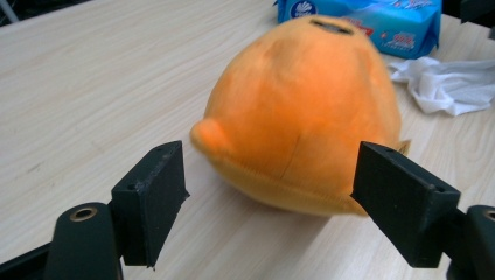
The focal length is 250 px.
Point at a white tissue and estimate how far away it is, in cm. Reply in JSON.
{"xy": [451, 86], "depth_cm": 26.0}
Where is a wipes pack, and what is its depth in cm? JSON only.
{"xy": [399, 23], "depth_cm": 30.2}
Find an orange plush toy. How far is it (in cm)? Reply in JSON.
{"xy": [301, 102], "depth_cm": 12.9}
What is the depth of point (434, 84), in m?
0.254
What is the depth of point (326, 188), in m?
0.135
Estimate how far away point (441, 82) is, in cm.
25.4
